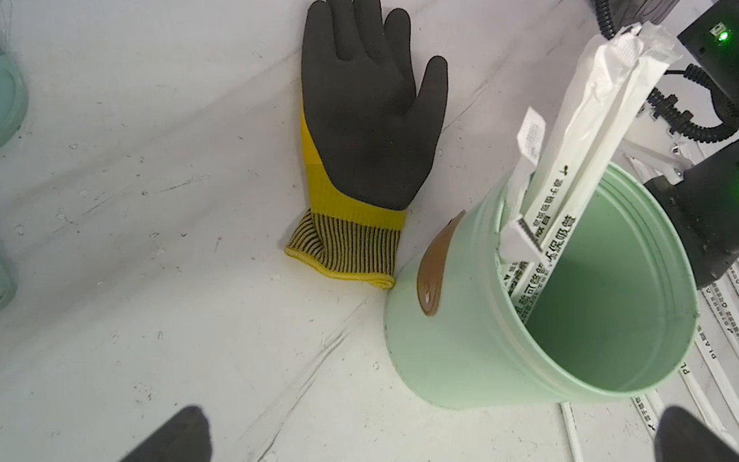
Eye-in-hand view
Say the depth of the black-and-yellow rubber-coated work glove at column 371, row 98. Report lengths in cm.
Answer: Approximately 34.2 cm.
Depth to pixel column 20, row 321, please. Report lengths in cm.
Answer: Approximately 27.0 cm.
How far away does pixel column 134, row 31 sit from the point where this was shot? Report lengths in cm.
Answer: Approximately 33.2 cm.
Checking: how far is pixel column 605, row 222 from my camera right now? Report lengths in cm.
Answer: Approximately 22.5 cm.
What's the z-distance of pixel column 617, row 42 from the camera? Report lengths in cm.
Answer: Approximately 15.4 cm.
Find the distance between pixel column 48, row 395 and the camera. Report lengths in cm.
Answer: Approximately 26.4 cm.
Estimate the camera's range to pixel column 494, row 314. Report lengths in cm.
Answer: Approximately 17.9 cm.
If I'm looking through this camera, how far away is pixel column 168, row 21? Report lengths in cm.
Answer: Approximately 34.1 cm.
